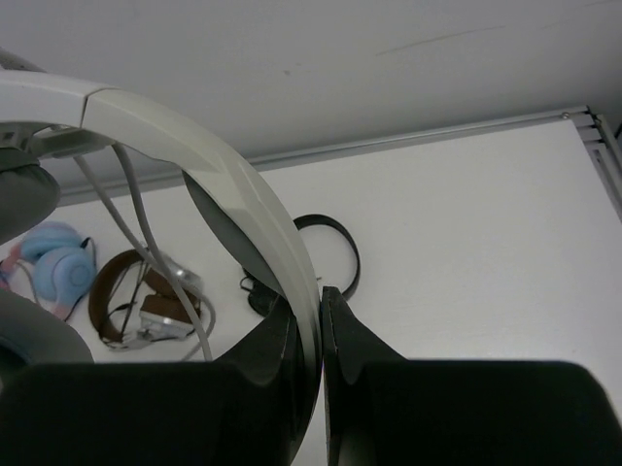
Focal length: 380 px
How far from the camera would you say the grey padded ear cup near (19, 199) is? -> approximately 4.4 in
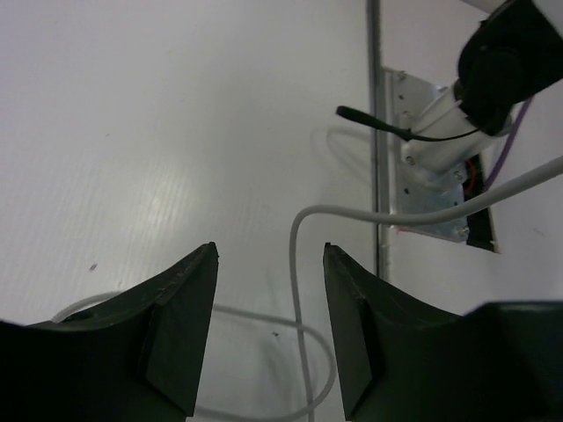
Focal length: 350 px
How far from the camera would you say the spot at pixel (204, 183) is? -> approximately 11.1 in
